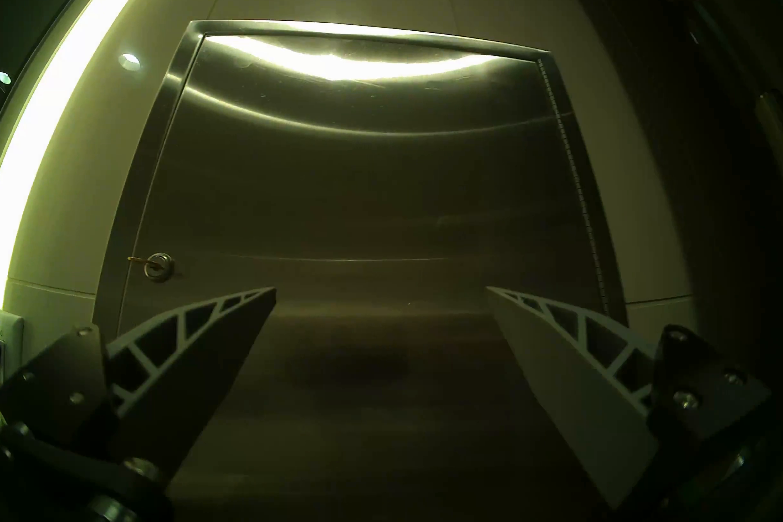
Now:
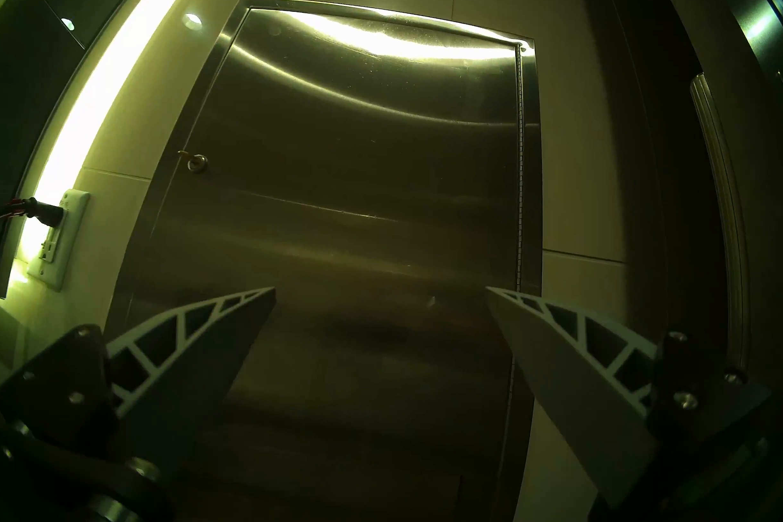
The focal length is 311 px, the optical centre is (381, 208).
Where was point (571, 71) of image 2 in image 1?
[595, 83]
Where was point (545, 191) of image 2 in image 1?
[612, 231]
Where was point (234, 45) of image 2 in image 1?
[187, 86]
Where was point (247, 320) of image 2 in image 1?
on the gripper
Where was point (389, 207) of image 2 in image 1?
[447, 290]
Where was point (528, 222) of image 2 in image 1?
[607, 274]
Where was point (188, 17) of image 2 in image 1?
[123, 56]
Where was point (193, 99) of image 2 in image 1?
[138, 168]
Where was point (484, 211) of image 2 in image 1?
[560, 271]
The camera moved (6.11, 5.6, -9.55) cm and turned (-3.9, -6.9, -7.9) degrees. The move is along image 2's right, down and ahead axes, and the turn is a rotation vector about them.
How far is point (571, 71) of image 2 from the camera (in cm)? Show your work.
Match in image 1: (595, 83)
Lens distortion: too large to triangulate
Estimated depth: about 40.7 cm
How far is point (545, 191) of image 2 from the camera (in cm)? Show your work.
Match in image 1: (612, 231)
Lens distortion: too large to triangulate
Estimated depth: about 34.5 cm
